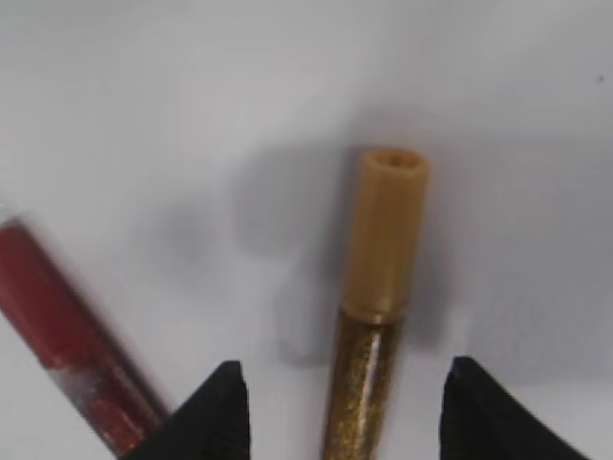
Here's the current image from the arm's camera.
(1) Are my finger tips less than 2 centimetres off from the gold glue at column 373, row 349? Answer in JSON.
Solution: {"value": true}
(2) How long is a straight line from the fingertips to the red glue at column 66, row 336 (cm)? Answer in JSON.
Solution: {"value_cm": 6.5}
